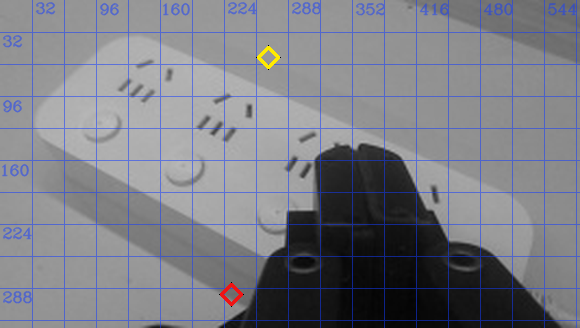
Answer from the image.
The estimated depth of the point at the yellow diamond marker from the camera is 0.258 m.
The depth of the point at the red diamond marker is 0.191 m.
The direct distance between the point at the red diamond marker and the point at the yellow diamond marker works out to 0.130 m.
